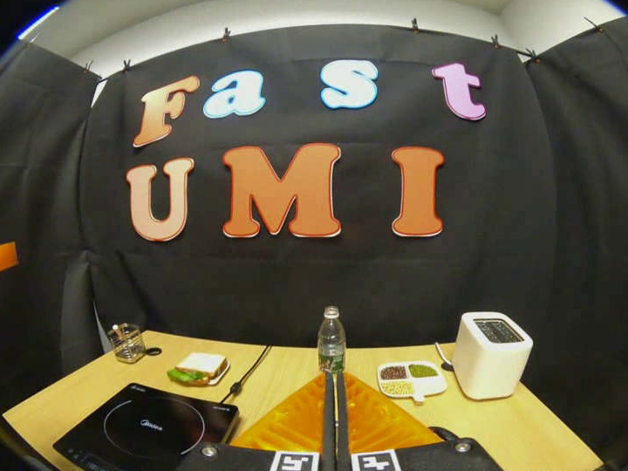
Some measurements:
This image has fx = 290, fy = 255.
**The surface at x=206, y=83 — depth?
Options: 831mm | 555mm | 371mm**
831mm

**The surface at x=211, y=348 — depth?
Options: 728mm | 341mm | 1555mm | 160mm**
728mm

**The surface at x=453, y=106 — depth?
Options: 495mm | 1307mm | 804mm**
804mm

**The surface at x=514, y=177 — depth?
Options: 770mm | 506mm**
770mm

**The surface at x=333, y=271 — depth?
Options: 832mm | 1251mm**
832mm

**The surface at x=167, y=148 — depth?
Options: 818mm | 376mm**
818mm

